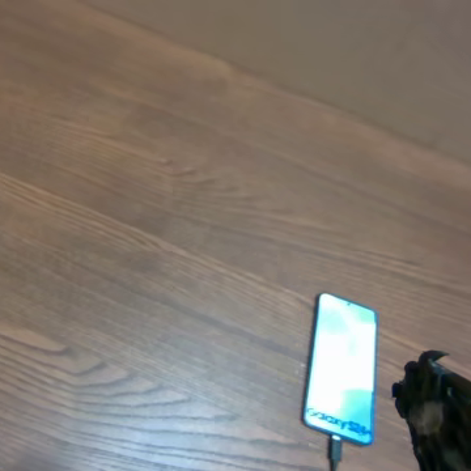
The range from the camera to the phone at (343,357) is 47.8 cm.
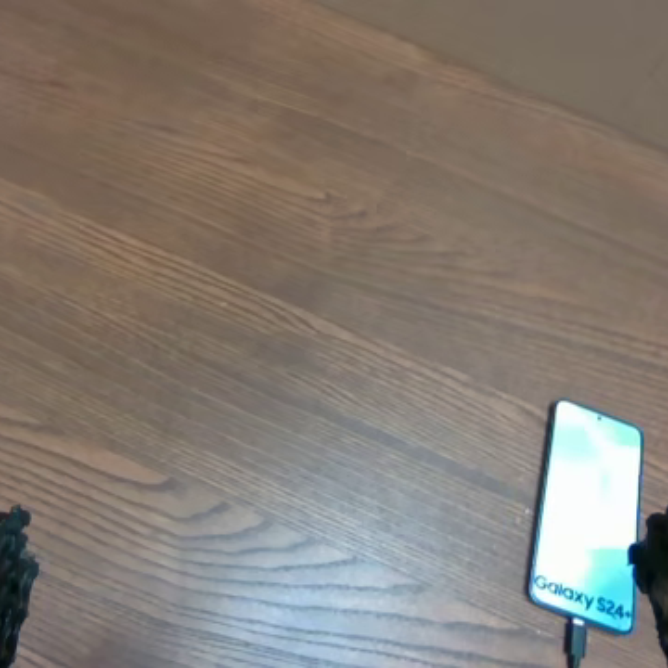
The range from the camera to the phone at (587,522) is 43.5 cm.
